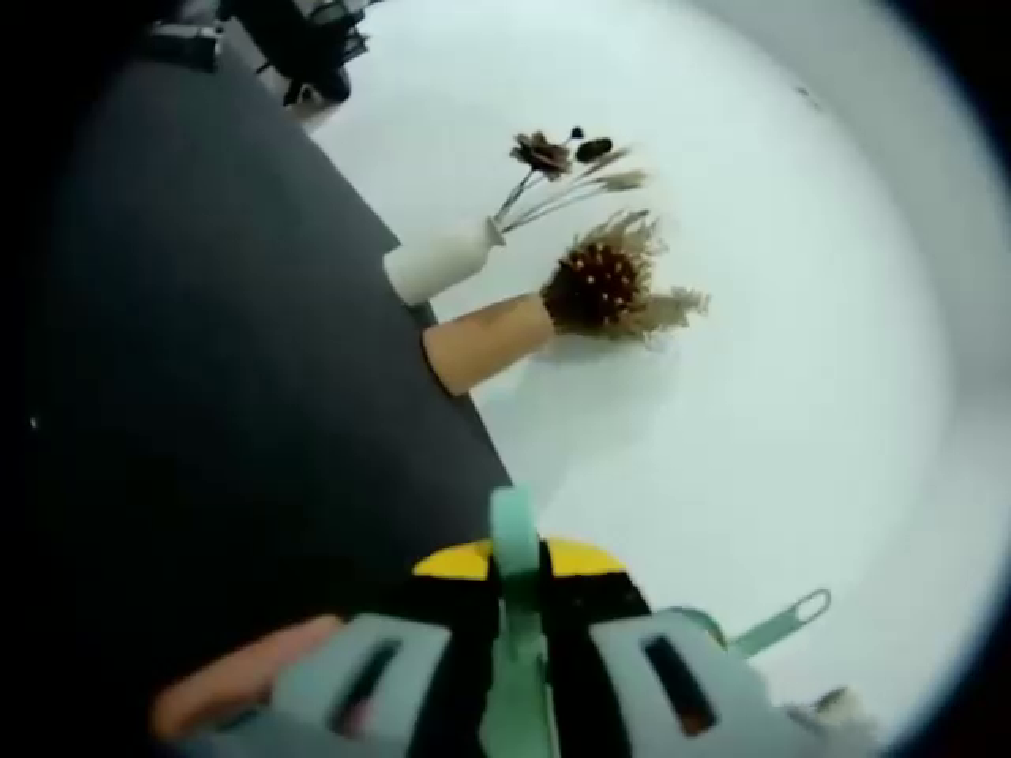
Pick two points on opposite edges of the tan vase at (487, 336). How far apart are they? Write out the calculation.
Actual span ≈ 7.0 cm
Edge pixels: (475, 311), (503, 368)
Span in the image = √((503 − 475)² + (368 − 311)²) = 64 px
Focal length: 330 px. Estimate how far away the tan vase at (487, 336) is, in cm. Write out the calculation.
Distance = focal length × actual span ÷ span in the image = 330 × 7.0 ÷ 64 = 36.1 cm
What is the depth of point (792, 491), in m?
0.45
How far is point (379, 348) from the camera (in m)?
0.23
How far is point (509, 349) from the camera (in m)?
0.36
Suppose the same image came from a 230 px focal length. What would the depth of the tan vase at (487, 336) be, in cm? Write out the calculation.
Distance = focal length × actual span ÷ span in the image = 230 × 7.0 ÷ 64 = 25.2 cm
